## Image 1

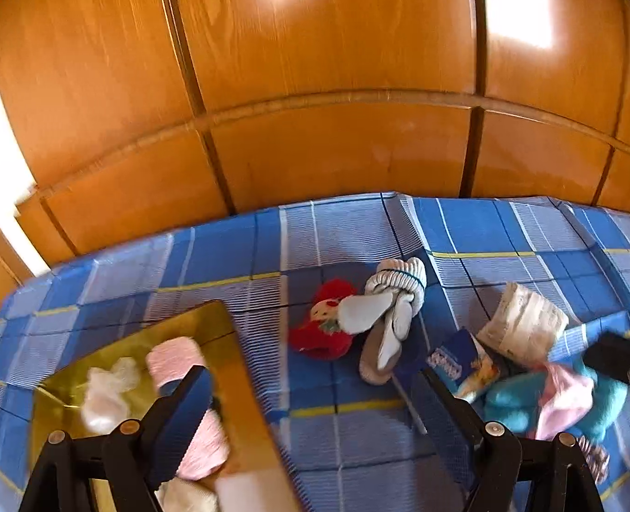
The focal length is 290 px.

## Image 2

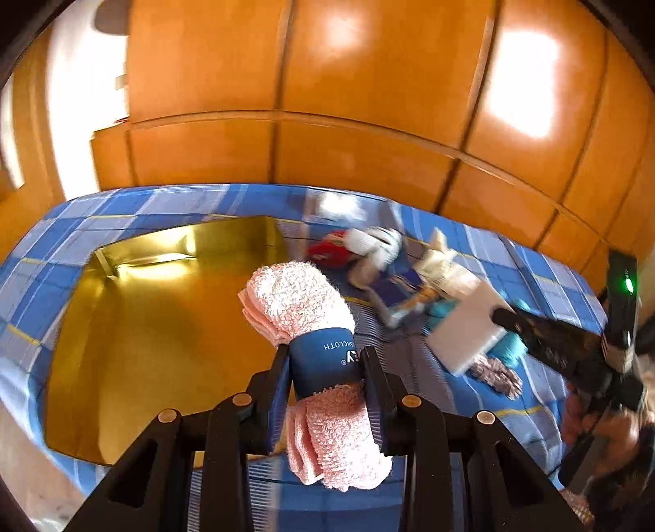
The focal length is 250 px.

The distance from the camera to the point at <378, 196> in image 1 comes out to 38 centimeters.
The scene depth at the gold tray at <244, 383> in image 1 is 22 centimeters.
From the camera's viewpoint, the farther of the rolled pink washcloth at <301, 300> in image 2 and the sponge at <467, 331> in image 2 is the sponge.
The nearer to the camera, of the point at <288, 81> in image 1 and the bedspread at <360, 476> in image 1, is the bedspread at <360, 476> in image 1.
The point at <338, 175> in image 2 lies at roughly 49 centimeters from the camera.
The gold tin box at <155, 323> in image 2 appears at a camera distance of 24 centimeters.
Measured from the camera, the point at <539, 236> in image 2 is 54 centimeters away.
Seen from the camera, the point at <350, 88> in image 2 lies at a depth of 35 centimeters.
